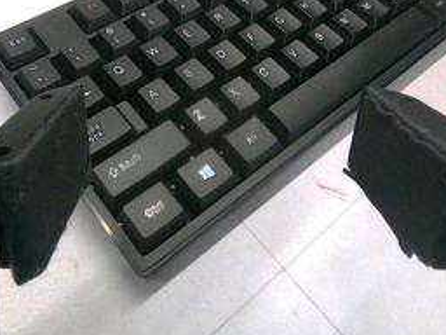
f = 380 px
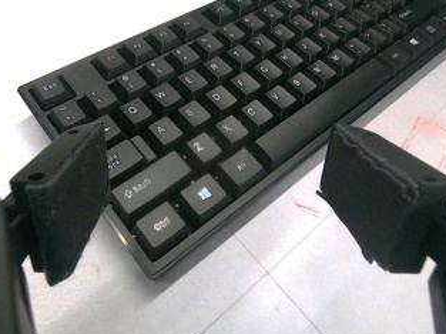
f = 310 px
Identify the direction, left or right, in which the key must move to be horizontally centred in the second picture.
right
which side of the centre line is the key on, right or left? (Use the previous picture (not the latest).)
left
